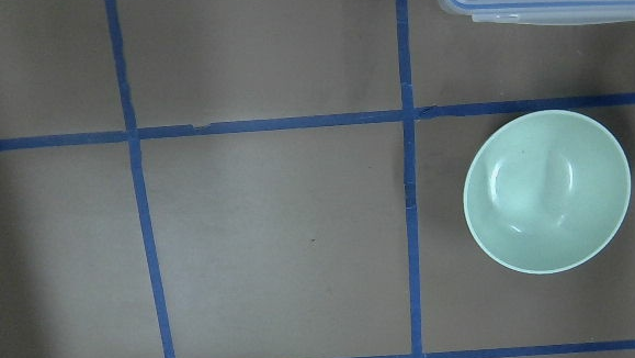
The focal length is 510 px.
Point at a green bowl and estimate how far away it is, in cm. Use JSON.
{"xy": [546, 190], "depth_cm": 46.2}
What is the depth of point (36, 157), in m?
0.46
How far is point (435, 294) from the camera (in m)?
0.49
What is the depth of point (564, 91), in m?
0.45
